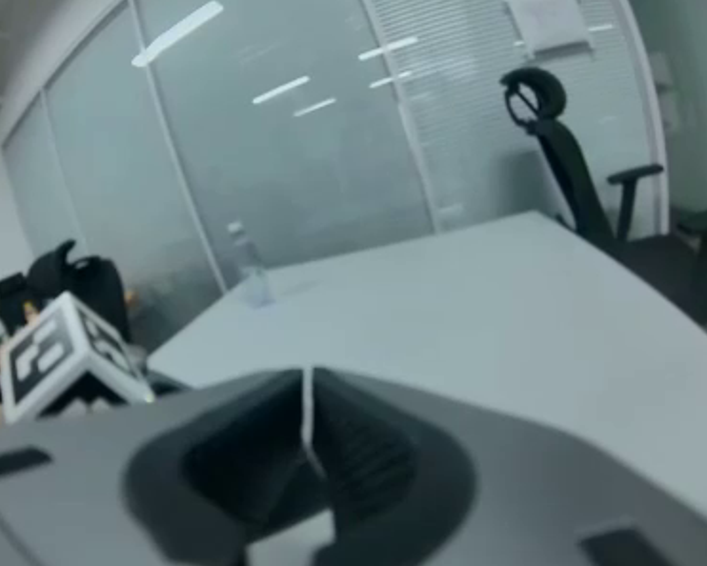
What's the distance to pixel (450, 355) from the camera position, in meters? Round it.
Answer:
Roughly 0.41 meters from the viewpoint.
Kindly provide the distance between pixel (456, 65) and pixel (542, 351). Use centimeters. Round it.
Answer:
Looks like 103 centimeters.
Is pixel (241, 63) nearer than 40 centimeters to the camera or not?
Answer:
nope
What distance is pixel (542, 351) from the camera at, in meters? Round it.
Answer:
That's 0.35 meters.
